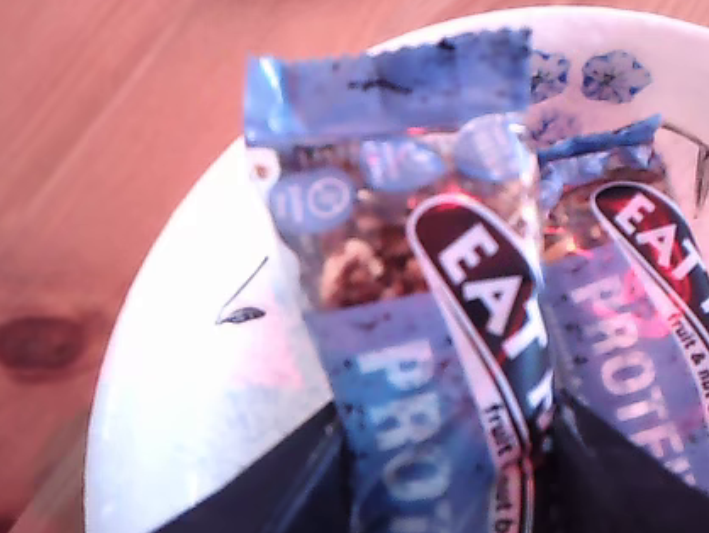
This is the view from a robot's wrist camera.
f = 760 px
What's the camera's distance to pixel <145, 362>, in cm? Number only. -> 16.5
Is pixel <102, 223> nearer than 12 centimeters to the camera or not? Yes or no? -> No.
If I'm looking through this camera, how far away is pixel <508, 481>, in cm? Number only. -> 11.1
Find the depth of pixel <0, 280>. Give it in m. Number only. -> 0.206
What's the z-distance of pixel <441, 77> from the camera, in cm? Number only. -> 11.1
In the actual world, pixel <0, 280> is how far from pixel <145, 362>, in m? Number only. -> 0.063
